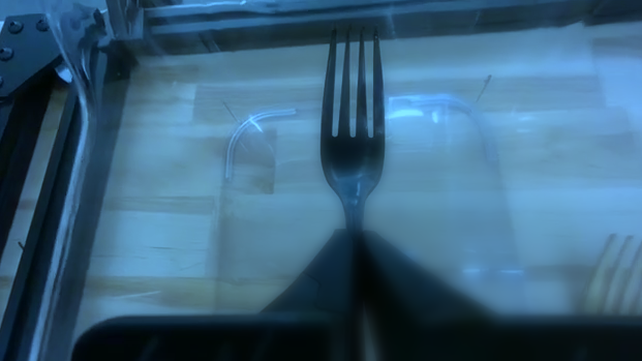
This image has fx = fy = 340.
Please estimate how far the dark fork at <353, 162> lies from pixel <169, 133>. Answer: 13.7cm.
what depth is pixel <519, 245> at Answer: 15.6cm.
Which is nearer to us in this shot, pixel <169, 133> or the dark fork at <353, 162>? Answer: The dark fork at <353, 162>.
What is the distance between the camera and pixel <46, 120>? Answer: 21.1cm.
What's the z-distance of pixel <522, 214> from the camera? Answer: 16.0cm.
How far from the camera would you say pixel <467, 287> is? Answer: 15.3cm.
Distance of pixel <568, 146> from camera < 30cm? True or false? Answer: True.
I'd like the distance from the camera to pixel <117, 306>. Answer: 17.3cm.
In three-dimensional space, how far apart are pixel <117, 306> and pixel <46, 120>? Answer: 12.9cm.
